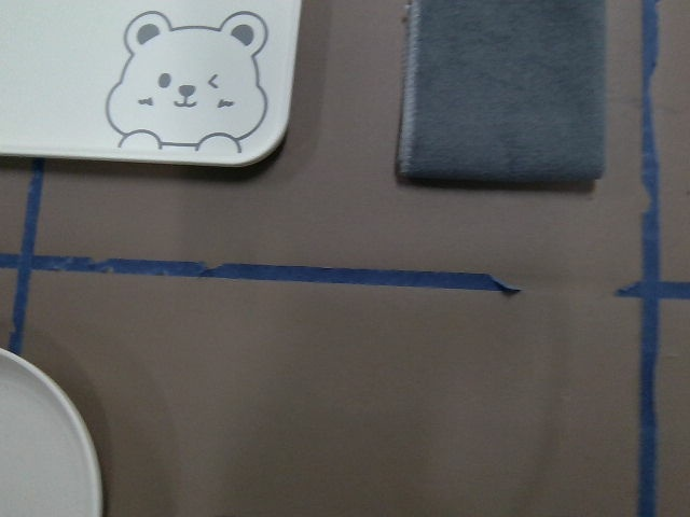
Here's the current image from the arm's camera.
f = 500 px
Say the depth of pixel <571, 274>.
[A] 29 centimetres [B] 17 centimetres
[A]
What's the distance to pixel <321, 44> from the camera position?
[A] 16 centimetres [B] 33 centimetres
[B]
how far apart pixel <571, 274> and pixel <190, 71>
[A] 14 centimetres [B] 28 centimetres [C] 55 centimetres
[B]
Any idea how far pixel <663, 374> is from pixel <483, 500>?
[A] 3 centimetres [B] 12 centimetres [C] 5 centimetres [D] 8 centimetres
[B]
